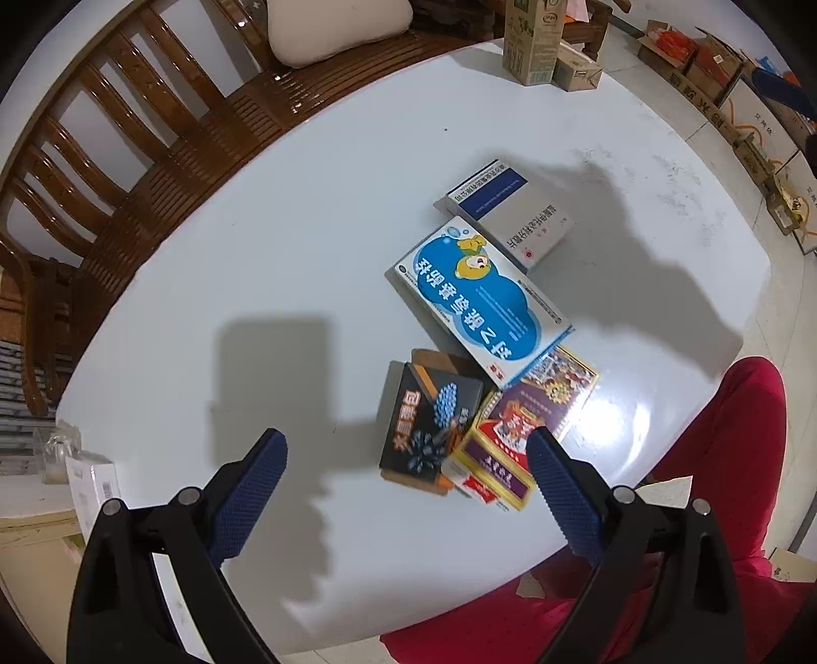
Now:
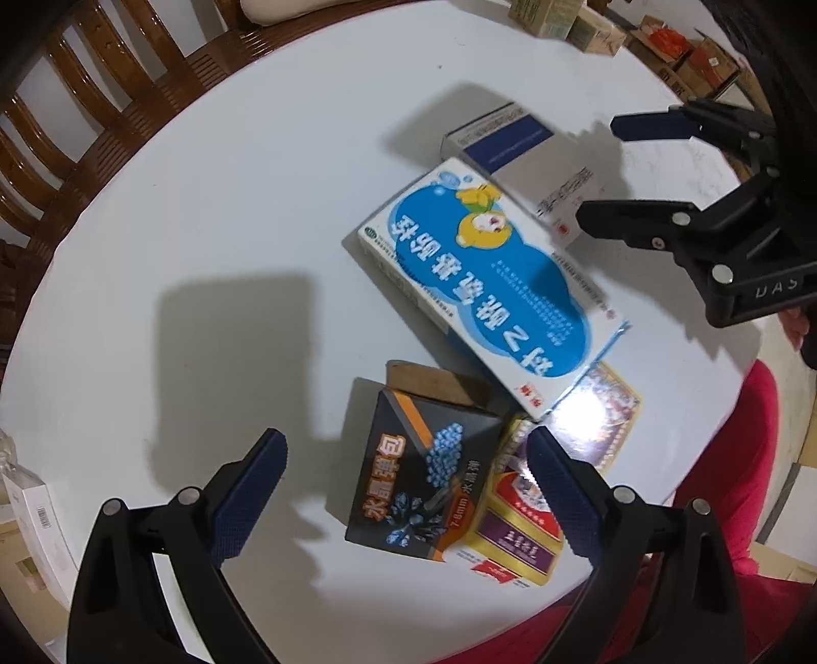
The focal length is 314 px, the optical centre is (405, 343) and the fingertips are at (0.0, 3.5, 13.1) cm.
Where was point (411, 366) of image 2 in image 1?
[425, 351]
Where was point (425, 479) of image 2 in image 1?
[433, 420]
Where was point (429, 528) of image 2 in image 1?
[436, 457]
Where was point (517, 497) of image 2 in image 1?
[496, 437]
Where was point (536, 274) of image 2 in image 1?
[505, 294]
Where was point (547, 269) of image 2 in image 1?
[513, 291]
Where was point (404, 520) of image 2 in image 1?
[419, 450]
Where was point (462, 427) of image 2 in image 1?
[457, 386]
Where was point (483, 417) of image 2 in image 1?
[470, 379]
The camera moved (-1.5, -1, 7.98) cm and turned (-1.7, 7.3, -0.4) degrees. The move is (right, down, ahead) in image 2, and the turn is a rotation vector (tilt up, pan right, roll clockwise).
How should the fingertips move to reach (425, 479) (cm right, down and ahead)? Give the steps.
Match in image 1: (433, 420)
Lens distortion: too large to triangulate
Depth by eye ≈ 11.7 cm
Right of the camera ≈ 0.8 cm
Down from the camera ≈ 5.4 cm
Offset = (right, down, depth) - fingertips = (0.8, 5.4, 11.7) - (0.0, 3.5, 13.1) = (0.8, 1.9, -1.4) cm
Would the fingertips close on that exact spot? maybe
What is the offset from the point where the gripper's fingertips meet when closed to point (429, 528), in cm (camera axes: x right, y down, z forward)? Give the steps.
Match in image 1: (436, 457)
Lens distortion: too large to triangulate
Depth by eye ≈ 11.4 cm
Right of the camera ≈ 1.0 cm
Down from the camera ≈ 7.7 cm
Offset = (right, down, depth) - fingertips = (1.0, 7.7, 11.4) - (0.0, 3.5, 13.1) = (1.0, 4.2, -1.7) cm
Would the fingertips close on that exact spot? no
